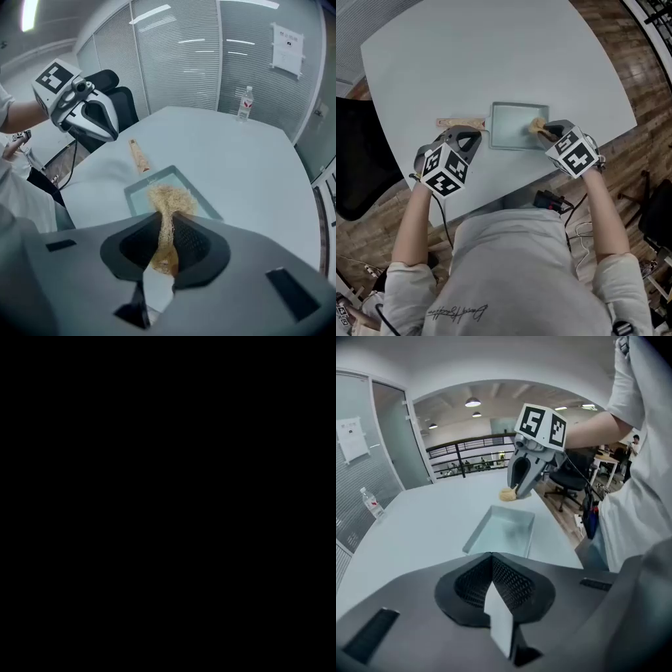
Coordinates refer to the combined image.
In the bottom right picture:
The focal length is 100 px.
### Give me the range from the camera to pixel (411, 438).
1.12 m

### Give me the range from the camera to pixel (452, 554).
0.24 m

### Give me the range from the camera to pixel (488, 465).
2.70 m

